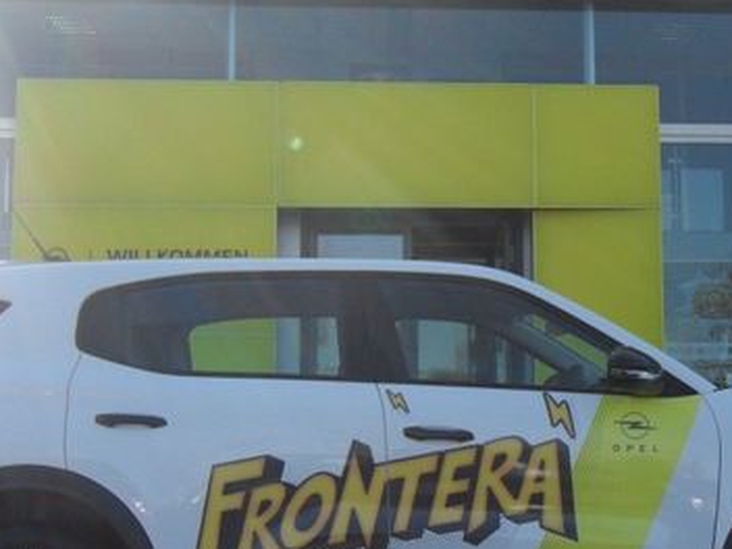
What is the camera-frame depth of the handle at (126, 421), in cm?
322.3
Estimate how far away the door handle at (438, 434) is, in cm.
327.3
